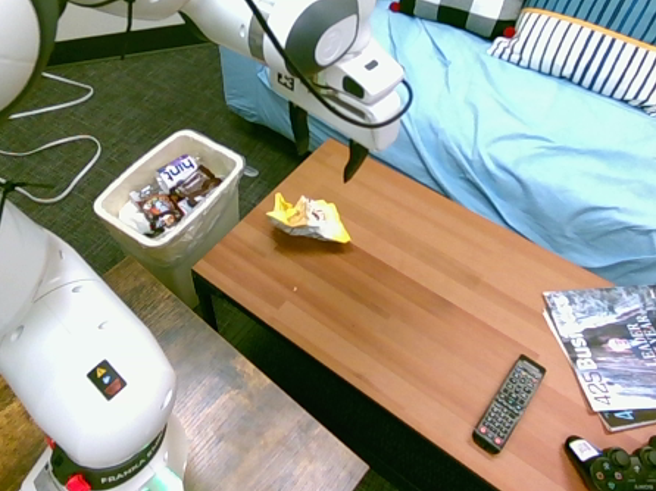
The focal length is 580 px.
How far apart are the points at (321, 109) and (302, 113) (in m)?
0.055
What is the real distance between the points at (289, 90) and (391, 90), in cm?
16.1
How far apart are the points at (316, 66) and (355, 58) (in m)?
0.104
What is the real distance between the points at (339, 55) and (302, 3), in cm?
7.5
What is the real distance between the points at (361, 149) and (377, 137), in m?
0.071
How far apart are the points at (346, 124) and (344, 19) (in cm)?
18.6
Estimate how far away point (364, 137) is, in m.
0.747
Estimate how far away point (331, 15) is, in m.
0.583
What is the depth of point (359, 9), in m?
0.618
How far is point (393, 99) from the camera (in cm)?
71.2
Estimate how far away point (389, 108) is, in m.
0.710
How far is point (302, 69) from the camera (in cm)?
60.8
